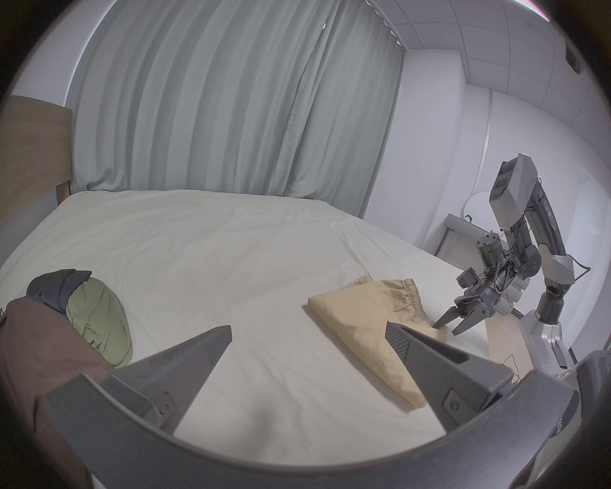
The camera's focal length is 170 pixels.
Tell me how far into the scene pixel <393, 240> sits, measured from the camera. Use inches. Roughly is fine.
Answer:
Roughly 37 in
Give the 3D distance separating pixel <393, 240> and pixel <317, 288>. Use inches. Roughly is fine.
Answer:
Roughly 31 in
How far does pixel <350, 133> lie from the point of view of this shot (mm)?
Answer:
Roughly 1416 mm
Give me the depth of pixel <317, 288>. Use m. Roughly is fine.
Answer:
Roughly 0.35 m
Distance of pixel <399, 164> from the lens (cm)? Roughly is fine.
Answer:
Roughly 175 cm
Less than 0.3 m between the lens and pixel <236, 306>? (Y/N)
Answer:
Y
